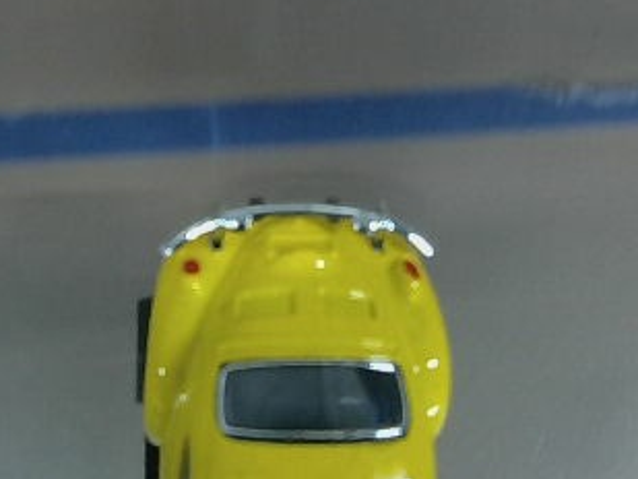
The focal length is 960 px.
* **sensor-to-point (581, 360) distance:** 213mm.
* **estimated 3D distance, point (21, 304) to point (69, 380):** 20mm.
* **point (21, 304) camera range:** 178mm.
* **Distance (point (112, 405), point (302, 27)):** 86mm.
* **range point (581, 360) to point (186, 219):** 93mm.
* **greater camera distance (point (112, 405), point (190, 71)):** Point (112, 405).
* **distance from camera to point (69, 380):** 188mm.
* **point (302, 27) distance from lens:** 164mm.
